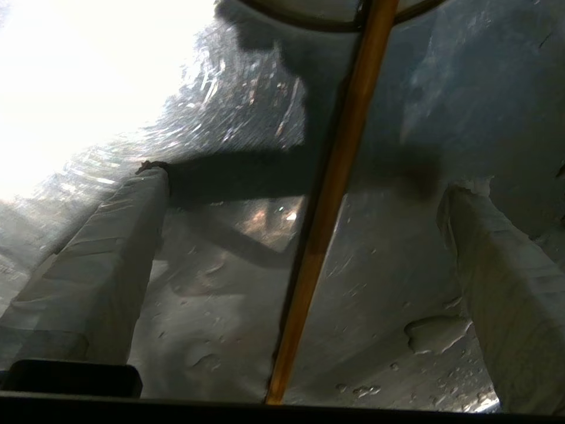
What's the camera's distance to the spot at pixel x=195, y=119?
Estimated at 4.6in.
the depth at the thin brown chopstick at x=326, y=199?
Somewhere near 5.3in.
